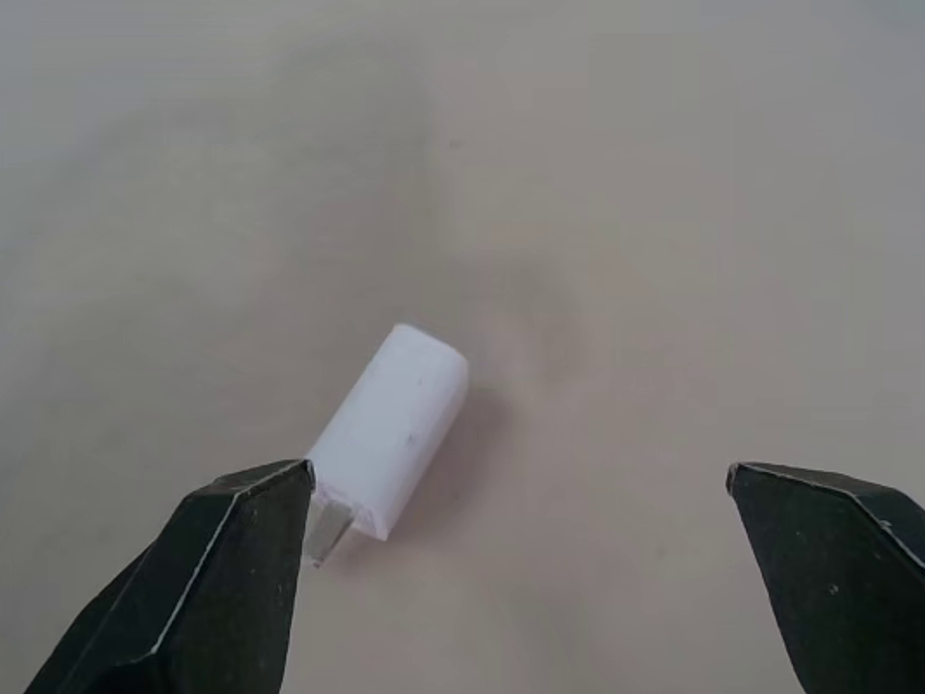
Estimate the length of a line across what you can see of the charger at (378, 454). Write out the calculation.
True span ≈ 2.6 cm
Endpoints: (329, 425), (419, 478)
Span in pixels = √((419 - 329)² + (478 - 425)²) = 104 px
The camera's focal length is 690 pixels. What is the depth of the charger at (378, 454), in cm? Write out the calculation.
Distance from the camera = focal length × true span / span in pixels = 690 × 2.6 / 104 = 17.2 cm
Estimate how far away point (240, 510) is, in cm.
7.4
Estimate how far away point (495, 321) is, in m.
0.216
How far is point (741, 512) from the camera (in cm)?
10.0
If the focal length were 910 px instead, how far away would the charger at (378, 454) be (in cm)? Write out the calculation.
Distance from the camera = focal length × true span / span in pixels = 910 × 2.6 / 104 = 22.8 cm
